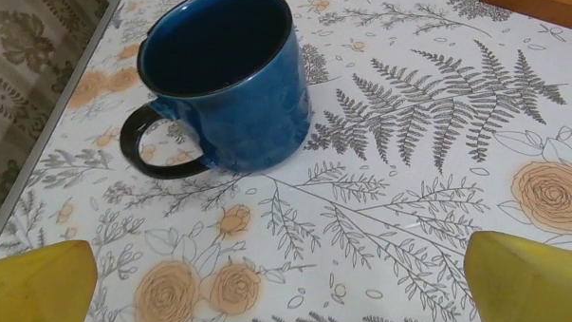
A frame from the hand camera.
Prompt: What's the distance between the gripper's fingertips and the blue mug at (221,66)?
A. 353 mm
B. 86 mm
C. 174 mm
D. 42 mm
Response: C

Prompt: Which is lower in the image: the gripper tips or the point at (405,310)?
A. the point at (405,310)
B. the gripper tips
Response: A

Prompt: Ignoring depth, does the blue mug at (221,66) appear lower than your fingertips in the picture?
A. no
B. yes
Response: A

